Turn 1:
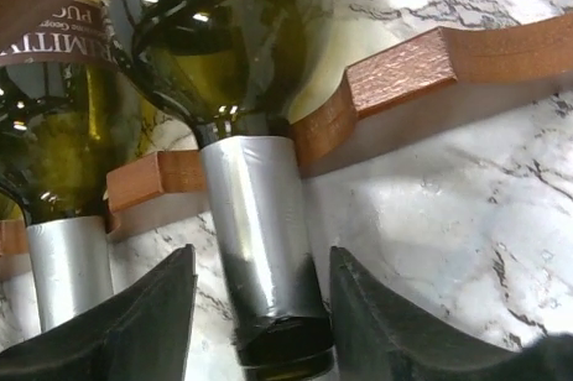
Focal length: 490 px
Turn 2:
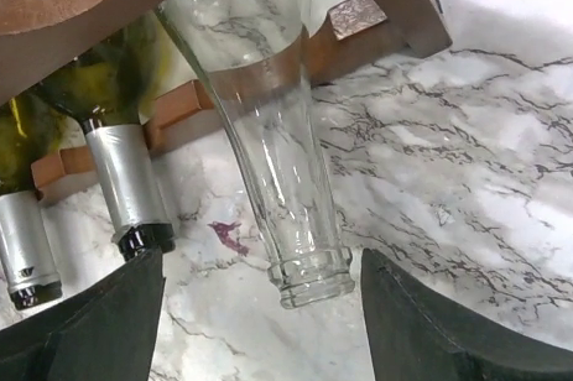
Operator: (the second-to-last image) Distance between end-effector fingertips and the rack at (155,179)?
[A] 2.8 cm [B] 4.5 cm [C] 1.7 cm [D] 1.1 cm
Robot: B
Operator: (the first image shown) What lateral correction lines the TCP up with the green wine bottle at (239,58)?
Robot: Left: 0.5 cm
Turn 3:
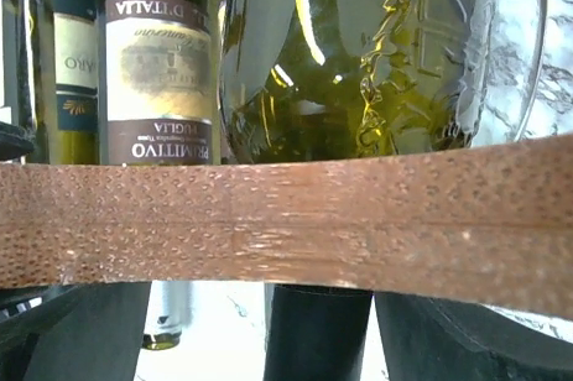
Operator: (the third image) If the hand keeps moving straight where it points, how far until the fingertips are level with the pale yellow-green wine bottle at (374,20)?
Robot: 1.3 cm
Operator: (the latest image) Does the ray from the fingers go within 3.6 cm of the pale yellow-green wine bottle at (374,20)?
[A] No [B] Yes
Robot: A
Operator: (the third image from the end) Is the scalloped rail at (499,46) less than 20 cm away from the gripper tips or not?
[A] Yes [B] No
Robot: A
